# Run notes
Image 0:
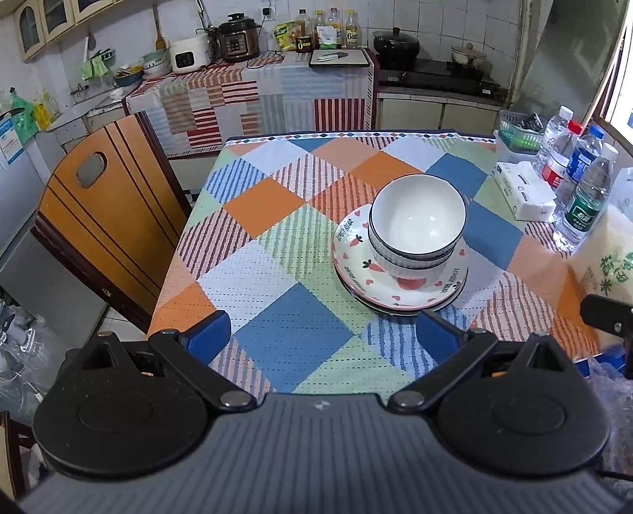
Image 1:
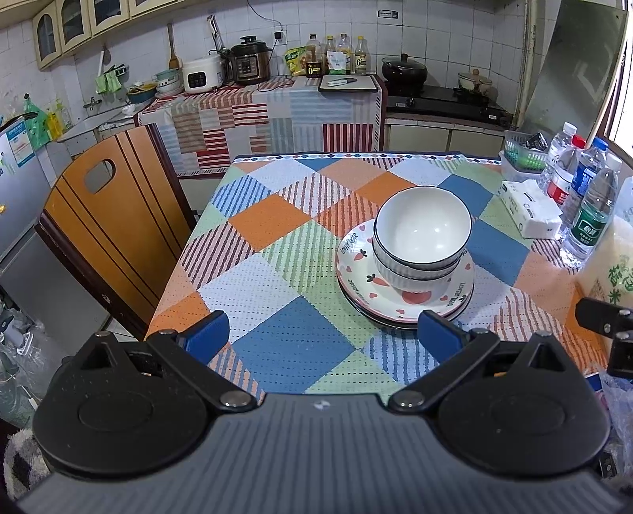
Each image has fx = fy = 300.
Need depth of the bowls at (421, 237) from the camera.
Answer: ~355 mm
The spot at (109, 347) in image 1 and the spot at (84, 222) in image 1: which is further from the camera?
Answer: the spot at (84, 222) in image 1
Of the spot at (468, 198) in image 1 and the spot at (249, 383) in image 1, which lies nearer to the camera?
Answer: the spot at (249, 383) in image 1
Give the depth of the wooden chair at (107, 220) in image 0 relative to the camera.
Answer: ~521 mm
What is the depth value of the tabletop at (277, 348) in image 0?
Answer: ~373 mm
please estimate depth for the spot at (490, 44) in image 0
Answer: ~1265 mm
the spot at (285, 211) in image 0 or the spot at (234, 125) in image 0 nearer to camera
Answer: the spot at (285, 211) in image 0
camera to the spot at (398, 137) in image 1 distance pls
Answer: ~1402 mm
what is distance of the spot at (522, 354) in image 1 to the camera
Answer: ~71 mm
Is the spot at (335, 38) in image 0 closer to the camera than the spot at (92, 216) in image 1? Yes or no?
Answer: no
